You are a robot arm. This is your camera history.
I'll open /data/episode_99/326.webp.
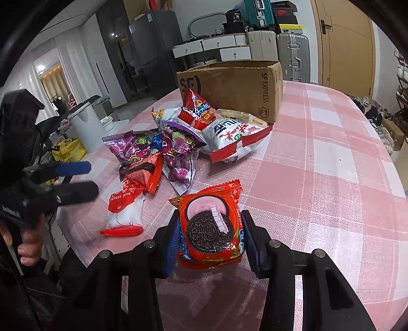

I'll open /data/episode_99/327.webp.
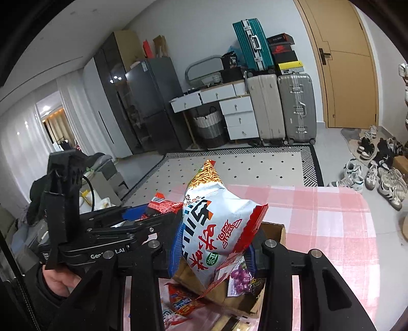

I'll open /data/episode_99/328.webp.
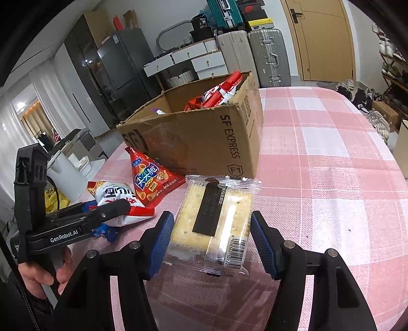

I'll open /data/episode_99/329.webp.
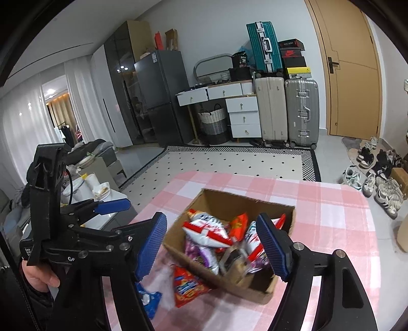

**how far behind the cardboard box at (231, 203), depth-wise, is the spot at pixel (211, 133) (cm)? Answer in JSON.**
{"value_cm": 174.5}

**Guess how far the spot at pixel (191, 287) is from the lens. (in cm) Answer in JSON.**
{"value_cm": 22.7}

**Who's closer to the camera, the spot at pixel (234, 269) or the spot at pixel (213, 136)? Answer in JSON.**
{"value": "spot at pixel (234, 269)"}

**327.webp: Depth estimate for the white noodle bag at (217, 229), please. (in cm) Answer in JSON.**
{"value_cm": 9.0}

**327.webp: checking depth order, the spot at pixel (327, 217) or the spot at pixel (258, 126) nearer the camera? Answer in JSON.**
{"value": "spot at pixel (327, 217)"}

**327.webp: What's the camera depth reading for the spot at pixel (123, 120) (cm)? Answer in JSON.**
{"value_cm": 244.3}

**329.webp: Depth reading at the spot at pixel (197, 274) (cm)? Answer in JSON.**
{"value_cm": 24.6}

